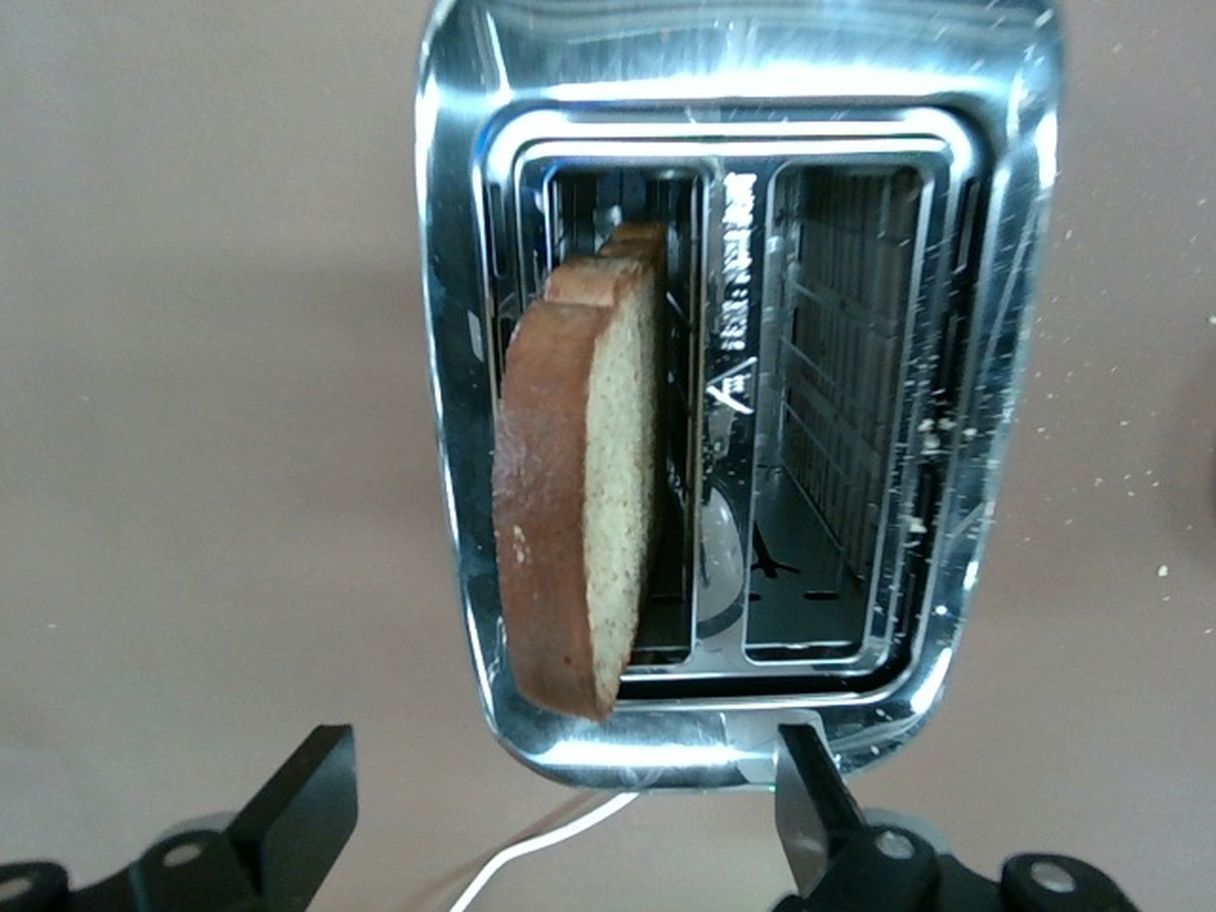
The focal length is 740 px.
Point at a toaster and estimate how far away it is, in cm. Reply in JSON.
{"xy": [842, 160], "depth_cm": 16.8}
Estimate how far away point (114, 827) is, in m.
0.482
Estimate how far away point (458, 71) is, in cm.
15.7
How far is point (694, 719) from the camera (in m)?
0.225
